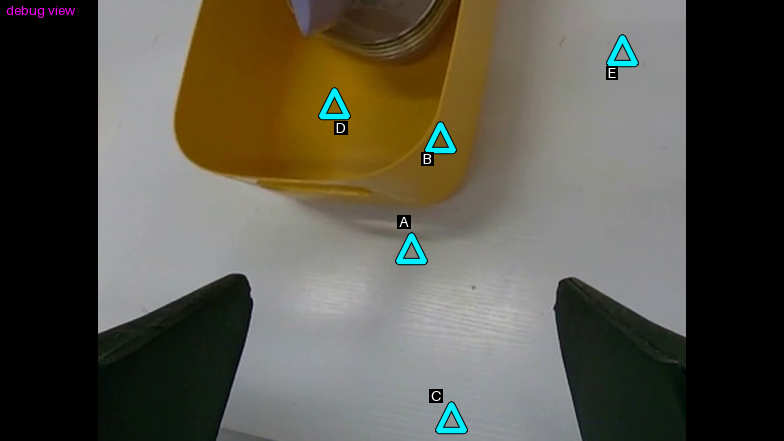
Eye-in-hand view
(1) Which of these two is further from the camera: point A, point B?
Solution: The more distant is point A.
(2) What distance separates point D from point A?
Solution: Roughly 0.156 m.
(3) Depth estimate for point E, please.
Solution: Roughly 0.401 m from the viewpoint.
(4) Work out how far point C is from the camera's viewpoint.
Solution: It's roughly 0.375 m from the lens.
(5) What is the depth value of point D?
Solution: Estimated at 0.483 m.
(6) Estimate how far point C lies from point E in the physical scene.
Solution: Just about 0.304 m.
